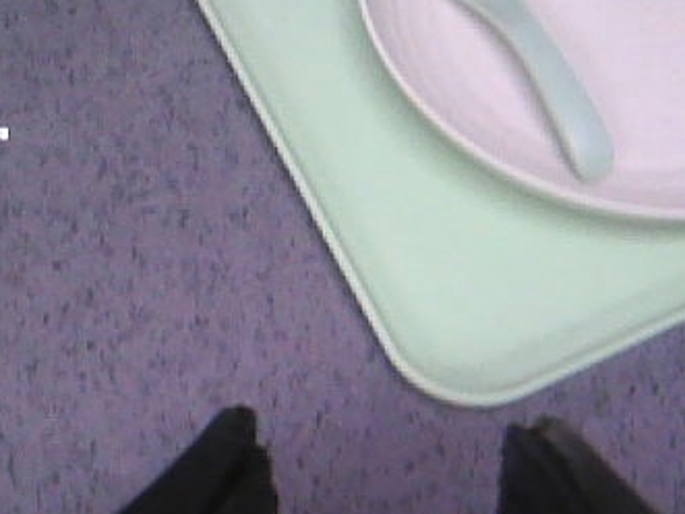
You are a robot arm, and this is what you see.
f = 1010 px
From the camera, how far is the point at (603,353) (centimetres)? About 33.0 cm from the camera.
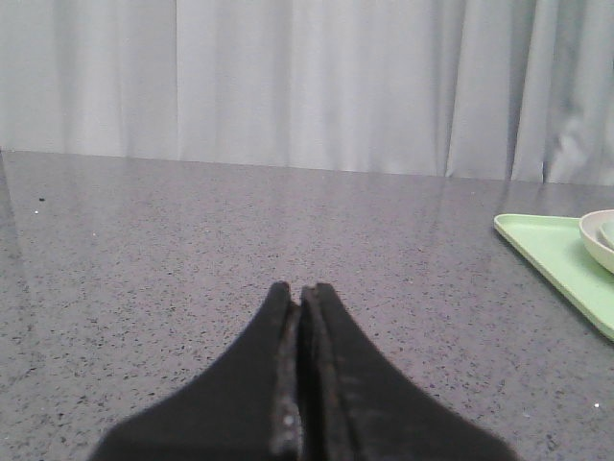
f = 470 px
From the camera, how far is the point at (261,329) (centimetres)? About 9.2 cm from the camera.
